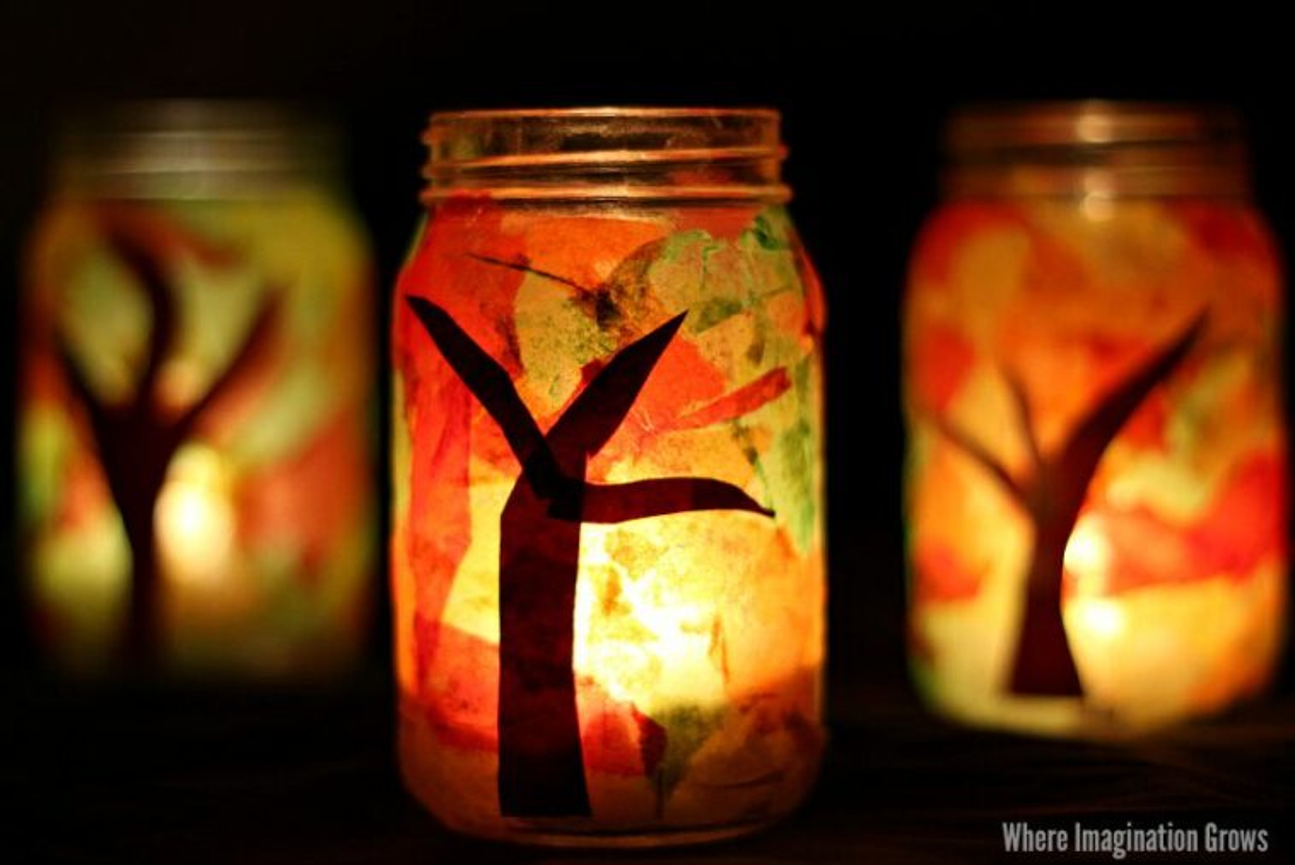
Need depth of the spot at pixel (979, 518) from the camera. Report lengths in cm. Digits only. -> 85.2
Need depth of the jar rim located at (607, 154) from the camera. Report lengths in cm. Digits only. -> 73.8
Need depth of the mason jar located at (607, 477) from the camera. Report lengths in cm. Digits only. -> 73.0
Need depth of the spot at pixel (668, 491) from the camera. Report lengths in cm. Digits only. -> 73.1
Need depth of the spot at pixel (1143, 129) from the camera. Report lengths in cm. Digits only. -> 84.6
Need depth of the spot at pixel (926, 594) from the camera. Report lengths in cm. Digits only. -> 86.9
